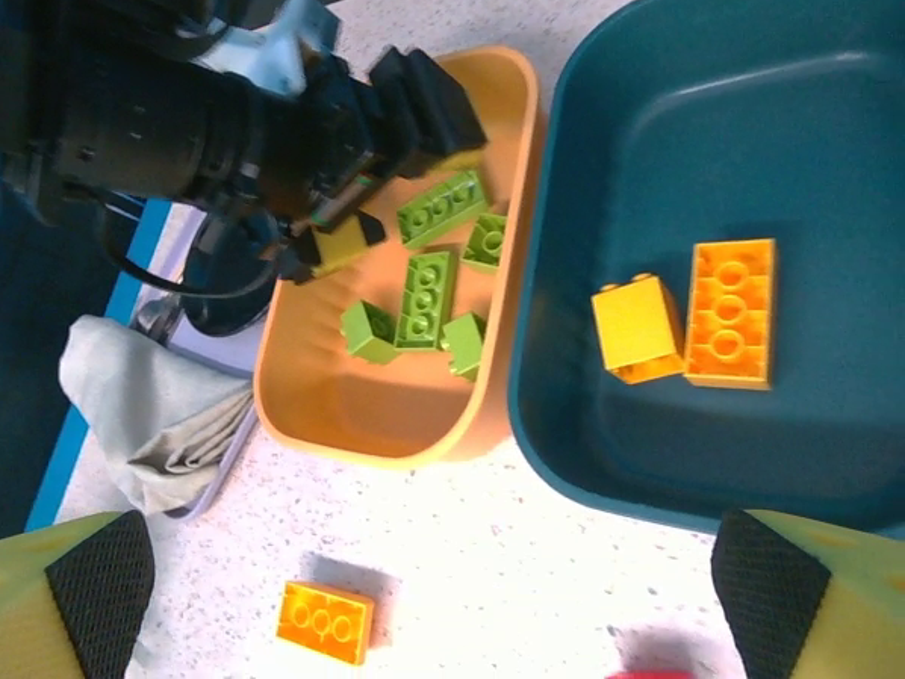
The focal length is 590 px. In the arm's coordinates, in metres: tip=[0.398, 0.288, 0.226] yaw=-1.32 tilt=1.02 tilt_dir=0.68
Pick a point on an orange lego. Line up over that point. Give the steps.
Orange lego: at (730, 313)
Spot straight below the gripper: (707, 570)
Error right in the picture ≈ 0.034 m
Error up in the picture ≈ 0.104 m
Picture right, in the arm's axes = (cos(yaw), sin(yaw)) = (cos(-1.32), sin(-1.32)) = (0.248, -0.969)
Picture up, in the arm's axes = (-sin(yaw), cos(yaw)) = (0.969, 0.248)
Move = error right · picture right + error up · picture up = 0.034 · (0.248, -0.969) + 0.104 · (0.969, 0.248) = (0.109, -0.007) m
New position = tip + move = (0.398, 0.288) + (0.109, -0.007) = (0.507, 0.281) m
Length of the move = √(0.109² + (-0.007)²) = 0.109 m
Lined up before moving (within 0.02 m)? 0.109 ≥ 0.02, so no
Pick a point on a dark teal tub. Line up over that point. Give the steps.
Dark teal tub: at (663, 452)
Spot straight below the gripper: (707, 570)
Error right in the picture ≈ -0.009 m
Error up in the picture ≈ 0.051 m
Picture right, in the arm's axes = (cos(yaw), sin(yaw)) = (cos(-1.32), sin(-1.32)) = (0.248, -0.969)
Picture up, in the arm's axes = (-sin(yaw), cos(yaw)) = (0.969, 0.248)
Move = error right · picture right + error up · picture up = -0.009 · (0.248, -0.969) + 0.051 · (0.969, 0.248) = (0.047, 0.021) m
New position = tip + move = (0.398, 0.288) + (0.047, 0.021) = (0.445, 0.309) m
Length of the move = √(0.047² + 0.021²) = 0.051 m
Lined up before moving (within 0.02 m)? 0.051 ≥ 0.02, so no
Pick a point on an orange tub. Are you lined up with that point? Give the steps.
Orange tub: at (376, 415)
Spot straight below the gripper: (707, 570)
Error right in the picture ≈ -0.179 m
Error up in the picture ≈ 0.096 m
Picture right, in the arm's axes = (cos(yaw), sin(yaw)) = (cos(-1.32), sin(-1.32)) = (0.248, -0.969)
Picture up, in the arm's axes = (-sin(yaw), cos(yaw)) = (0.969, 0.248)
Move = error right · picture right + error up · picture up = -0.179 · (0.248, -0.969) + 0.096 · (0.969, 0.248) = (0.049, 0.197) m
New position = tip + move = (0.398, 0.288) + (0.049, 0.197) = (0.447, 0.485) m
Length of the move = √(0.049² + 0.197²) = 0.203 m
Lined up (within 0.02 m)? 0.203 ≥ 0.02, so no
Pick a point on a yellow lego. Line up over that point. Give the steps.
Yellow lego: at (637, 327)
Spot straight below the gripper: (707, 570)
Error right in the picture ≈ -0.004 m
Error up in the picture ≈ 0.102 m
Picture right, in the arm's axes = (cos(yaw), sin(yaw)) = (cos(-1.32), sin(-1.32)) = (0.248, -0.969)
Picture up, in the arm's axes = (-sin(yaw), cos(yaw)) = (0.969, 0.248)
Move = error right · picture right + error up · picture up = -0.004 · (0.248, -0.969) + 0.102 · (0.969, 0.248) = (0.098, 0.029) m
New position = tip + move = (0.398, 0.288) + (0.098, 0.029) = (0.496, 0.317) m
Length of the move = √(0.098² + 0.029²) = 0.102 m
Lined up before moving (within 0.02 m)? 0.102 ≥ 0.02, so no
